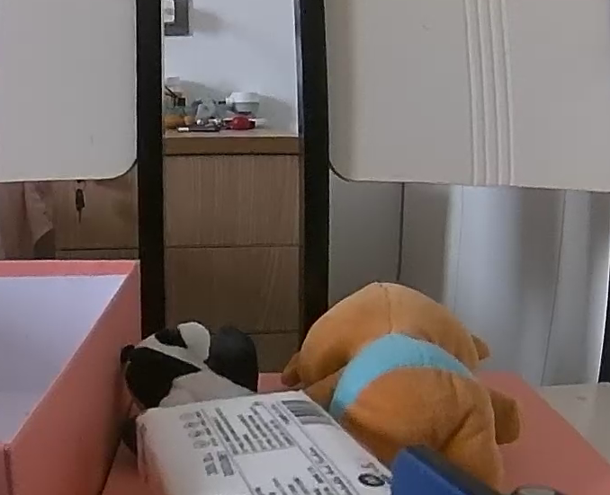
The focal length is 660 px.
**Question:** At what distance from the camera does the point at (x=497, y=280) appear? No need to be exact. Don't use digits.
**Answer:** Forty inches.

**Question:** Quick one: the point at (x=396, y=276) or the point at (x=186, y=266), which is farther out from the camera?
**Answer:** The point at (x=396, y=276).

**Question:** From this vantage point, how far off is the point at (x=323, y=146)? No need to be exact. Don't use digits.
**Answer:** Twenty-two inches.

